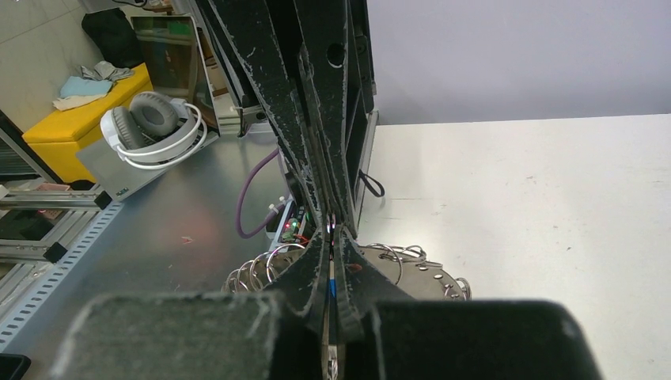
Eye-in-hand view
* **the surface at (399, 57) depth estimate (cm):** 65.7
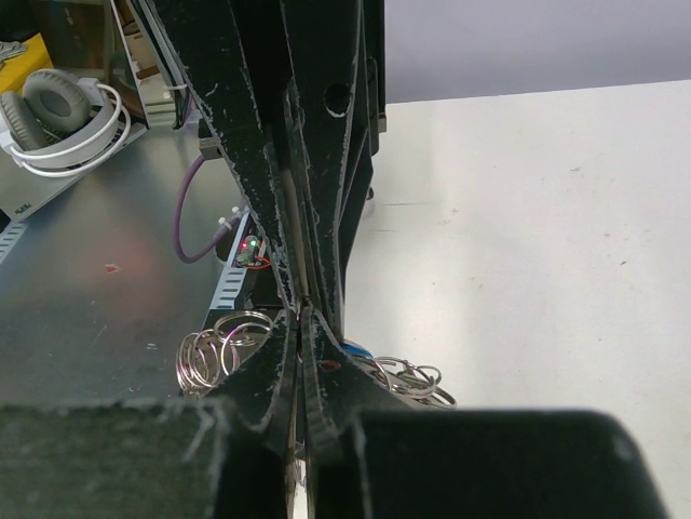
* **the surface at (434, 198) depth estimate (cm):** 54.0
